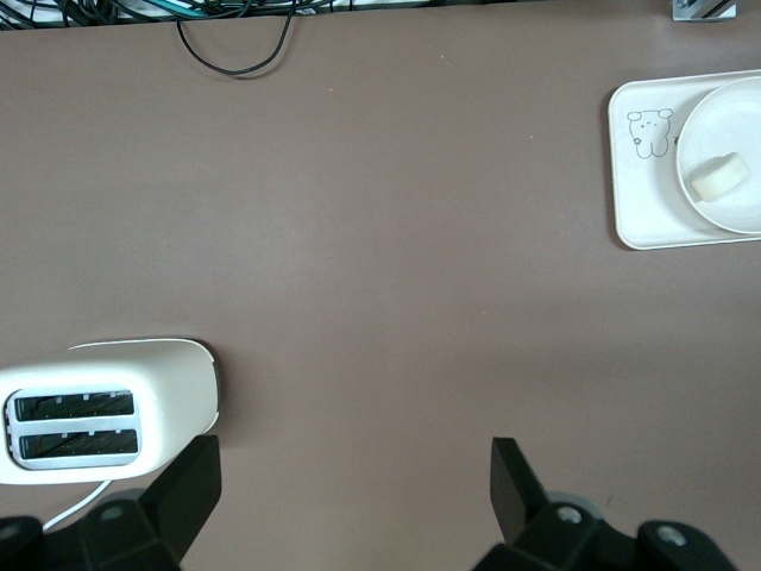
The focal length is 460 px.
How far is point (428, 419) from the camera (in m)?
0.633
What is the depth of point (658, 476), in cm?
62.9
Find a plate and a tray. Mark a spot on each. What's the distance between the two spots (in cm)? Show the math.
Plate: at (722, 125), depth: about 61.2 cm
Tray: at (648, 112), depth: about 61.4 cm
Difference in the image plane: about 9.9 cm
Depth difference = 61.4 - 61.2 = 0.2 cm
Straight-line distance = sqrt(difference in the image plane^2 + depth difference^2) = sqrt(9.9^2 + 0.2^2) = 9.9 cm
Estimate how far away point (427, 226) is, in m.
0.626
